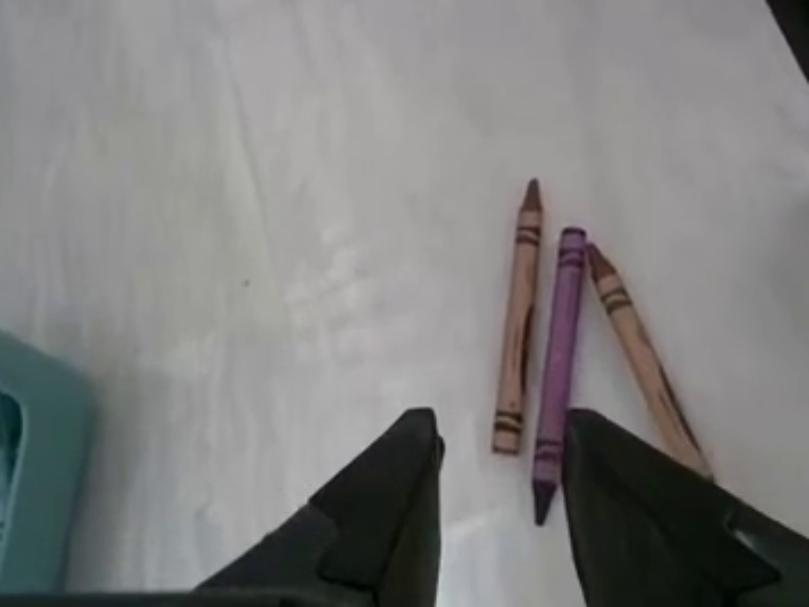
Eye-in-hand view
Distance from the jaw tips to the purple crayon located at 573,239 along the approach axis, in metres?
approximately 0.139 m

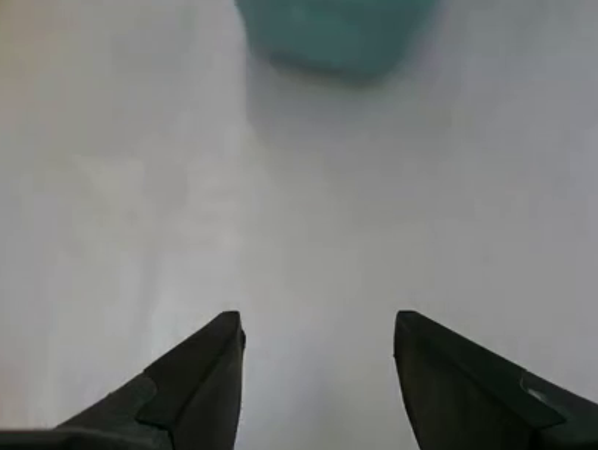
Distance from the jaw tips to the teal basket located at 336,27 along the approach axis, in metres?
approximately 0.131 m

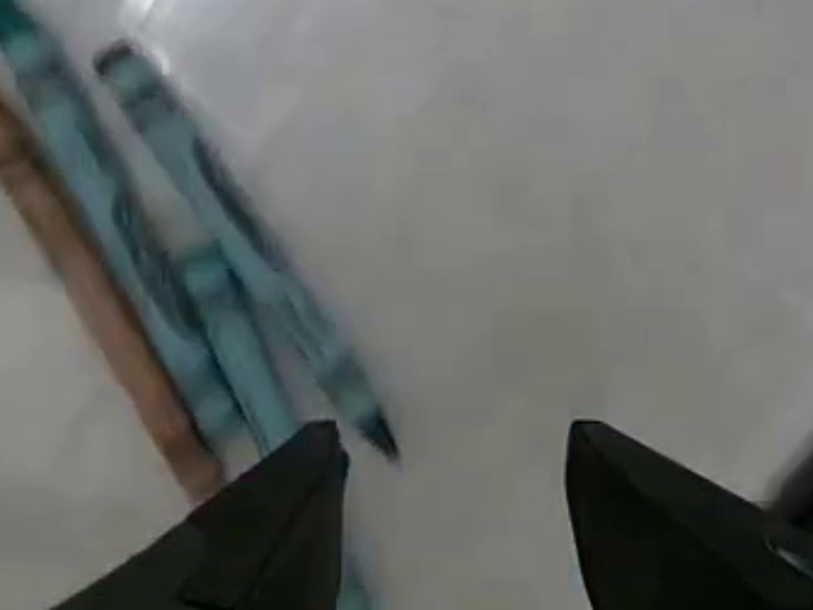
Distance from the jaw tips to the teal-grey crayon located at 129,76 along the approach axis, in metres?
approximately 0.038 m

